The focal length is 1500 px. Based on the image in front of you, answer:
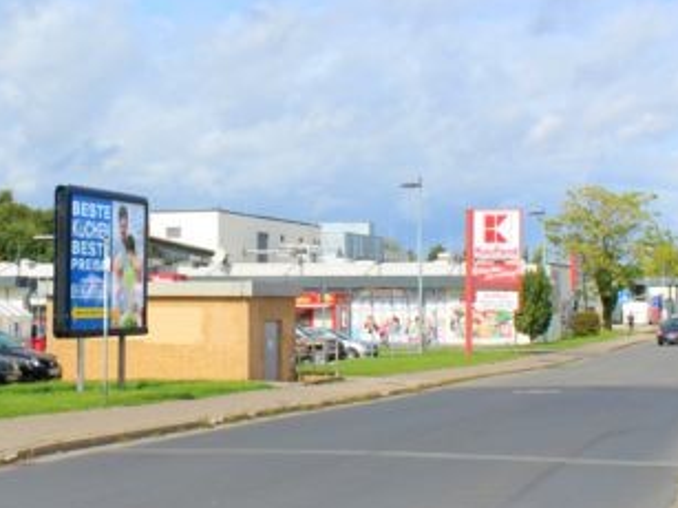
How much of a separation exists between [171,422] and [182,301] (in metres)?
15.8

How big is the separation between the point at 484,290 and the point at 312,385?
133ft

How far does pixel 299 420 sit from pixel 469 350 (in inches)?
1528

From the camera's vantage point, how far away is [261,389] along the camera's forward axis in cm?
3348

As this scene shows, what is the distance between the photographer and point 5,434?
20070mm

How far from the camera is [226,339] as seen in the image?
38.6 m

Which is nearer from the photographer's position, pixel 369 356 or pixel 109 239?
pixel 109 239

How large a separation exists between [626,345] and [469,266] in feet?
48.4

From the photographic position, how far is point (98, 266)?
31903mm

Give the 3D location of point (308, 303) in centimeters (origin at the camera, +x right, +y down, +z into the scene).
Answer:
(-147, 231, 7014)

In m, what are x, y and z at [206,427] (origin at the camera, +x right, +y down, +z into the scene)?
(-2.11, 2.77, 23.92)

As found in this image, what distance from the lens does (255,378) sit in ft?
127

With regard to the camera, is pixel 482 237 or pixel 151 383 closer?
pixel 151 383

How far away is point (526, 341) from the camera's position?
81707 millimetres

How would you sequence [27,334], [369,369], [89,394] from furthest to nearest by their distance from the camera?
[27,334] → [369,369] → [89,394]

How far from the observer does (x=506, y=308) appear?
76.0 m

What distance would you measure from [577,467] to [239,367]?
20962 mm

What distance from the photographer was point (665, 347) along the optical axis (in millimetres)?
76963

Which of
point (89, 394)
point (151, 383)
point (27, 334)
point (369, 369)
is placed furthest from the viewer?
point (27, 334)

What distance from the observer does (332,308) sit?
6949 centimetres

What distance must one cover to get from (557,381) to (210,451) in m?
23.4

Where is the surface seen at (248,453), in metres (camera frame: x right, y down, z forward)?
(-1.15, 2.53, 19.07)
